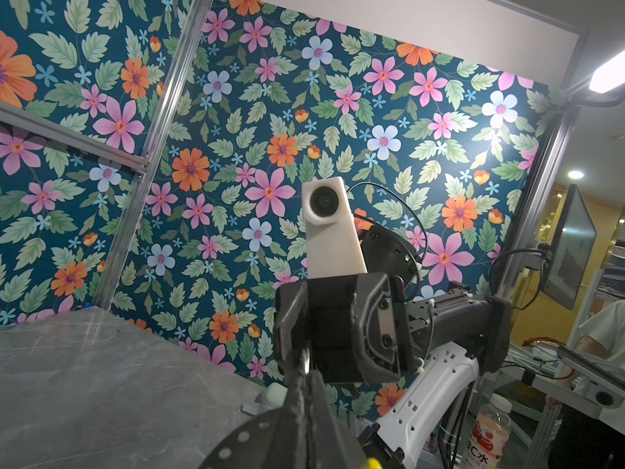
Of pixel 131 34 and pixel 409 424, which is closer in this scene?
pixel 409 424

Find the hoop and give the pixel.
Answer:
(305,362)

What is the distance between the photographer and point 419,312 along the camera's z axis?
0.348m

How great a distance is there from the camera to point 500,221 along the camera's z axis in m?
0.684

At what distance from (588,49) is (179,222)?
124.1 centimetres

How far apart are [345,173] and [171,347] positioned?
0.630 meters

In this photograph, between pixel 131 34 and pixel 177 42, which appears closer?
pixel 131 34

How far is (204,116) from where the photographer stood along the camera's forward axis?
30.34 inches

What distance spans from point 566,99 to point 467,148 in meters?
0.233

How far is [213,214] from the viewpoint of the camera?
0.763 meters

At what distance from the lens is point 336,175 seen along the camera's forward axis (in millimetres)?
728

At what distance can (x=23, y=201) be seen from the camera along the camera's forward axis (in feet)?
1.695

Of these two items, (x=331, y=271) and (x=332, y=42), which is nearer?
(x=331, y=271)

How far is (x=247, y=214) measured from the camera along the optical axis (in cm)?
75.4

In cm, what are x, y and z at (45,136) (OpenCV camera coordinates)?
(-50.7, -17.5, 49.0)

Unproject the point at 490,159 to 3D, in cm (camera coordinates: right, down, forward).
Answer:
(46.2, -18.1, 68.8)

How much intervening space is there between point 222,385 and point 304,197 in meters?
0.579

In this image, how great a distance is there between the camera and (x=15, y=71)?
44.2 cm
